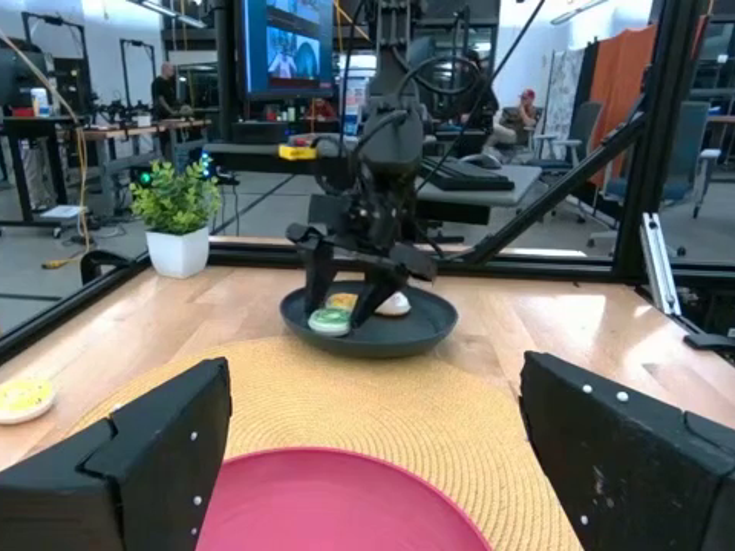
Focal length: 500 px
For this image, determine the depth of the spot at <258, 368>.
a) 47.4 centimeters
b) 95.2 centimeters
a) 47.4 centimeters
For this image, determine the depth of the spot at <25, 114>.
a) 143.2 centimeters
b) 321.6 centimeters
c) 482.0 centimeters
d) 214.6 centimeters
b) 321.6 centimeters
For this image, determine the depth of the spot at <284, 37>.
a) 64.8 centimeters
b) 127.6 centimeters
b) 127.6 centimeters
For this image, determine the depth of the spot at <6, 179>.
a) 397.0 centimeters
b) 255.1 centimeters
a) 397.0 centimeters
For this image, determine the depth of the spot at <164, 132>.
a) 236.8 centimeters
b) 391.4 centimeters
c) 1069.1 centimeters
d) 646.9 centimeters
b) 391.4 centimeters
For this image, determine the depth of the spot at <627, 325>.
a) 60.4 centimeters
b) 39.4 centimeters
a) 60.4 centimeters
